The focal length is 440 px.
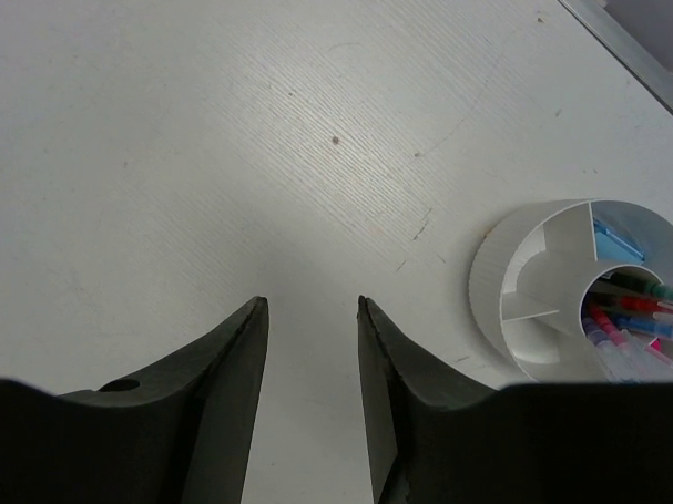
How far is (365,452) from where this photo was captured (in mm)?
417

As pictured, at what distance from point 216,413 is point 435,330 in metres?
0.346

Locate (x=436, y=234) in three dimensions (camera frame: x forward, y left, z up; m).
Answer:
(0.397, -0.091, 0.016)

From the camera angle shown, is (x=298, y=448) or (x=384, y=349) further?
(x=298, y=448)

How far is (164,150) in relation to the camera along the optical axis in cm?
38.2

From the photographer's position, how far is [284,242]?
39.3 cm

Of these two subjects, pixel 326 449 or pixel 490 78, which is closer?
pixel 490 78

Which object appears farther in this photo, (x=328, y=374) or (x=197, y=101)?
(x=328, y=374)

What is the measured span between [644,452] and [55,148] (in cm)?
45.3

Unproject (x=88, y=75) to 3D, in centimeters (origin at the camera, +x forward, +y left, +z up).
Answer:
(37.3, 21.6, 15.3)

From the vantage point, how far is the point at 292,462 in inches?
16.37

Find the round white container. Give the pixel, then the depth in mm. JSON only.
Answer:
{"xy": [497, 280], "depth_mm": 315}

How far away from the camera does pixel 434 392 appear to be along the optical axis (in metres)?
0.073

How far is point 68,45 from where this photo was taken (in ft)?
1.215

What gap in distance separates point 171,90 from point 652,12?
42.1cm

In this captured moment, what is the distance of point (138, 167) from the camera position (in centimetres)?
38.3

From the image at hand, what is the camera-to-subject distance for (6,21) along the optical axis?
1.204 ft
